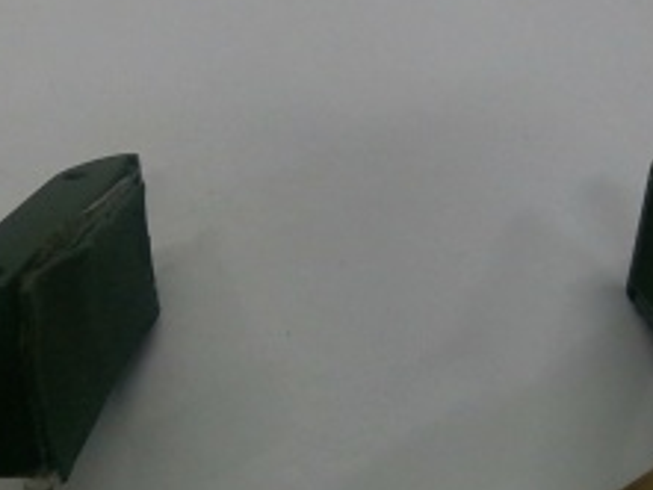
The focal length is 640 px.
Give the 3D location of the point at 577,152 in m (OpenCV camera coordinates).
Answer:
(0.048, -0.018, 0.120)

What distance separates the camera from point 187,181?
11.8 cm

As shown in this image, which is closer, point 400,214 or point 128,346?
point 128,346

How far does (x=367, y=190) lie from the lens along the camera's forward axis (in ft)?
0.382

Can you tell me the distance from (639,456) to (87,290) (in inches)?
3.10

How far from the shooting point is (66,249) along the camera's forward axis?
0.239 feet

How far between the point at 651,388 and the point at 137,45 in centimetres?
11.8

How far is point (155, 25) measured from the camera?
0.459 ft

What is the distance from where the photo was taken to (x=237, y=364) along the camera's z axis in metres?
0.100

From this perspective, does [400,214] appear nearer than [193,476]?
No

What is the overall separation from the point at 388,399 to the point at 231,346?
0.025 meters

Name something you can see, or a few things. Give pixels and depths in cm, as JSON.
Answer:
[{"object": "white board", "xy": [317, 36], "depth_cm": 13.8}]

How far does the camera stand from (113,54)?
0.444 ft

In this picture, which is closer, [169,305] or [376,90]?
[169,305]

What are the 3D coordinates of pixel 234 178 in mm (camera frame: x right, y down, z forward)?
(-17, -12, 118)

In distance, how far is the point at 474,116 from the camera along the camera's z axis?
0.125 m

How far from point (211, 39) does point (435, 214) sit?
0.064 metres

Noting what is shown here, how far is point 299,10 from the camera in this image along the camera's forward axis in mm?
142
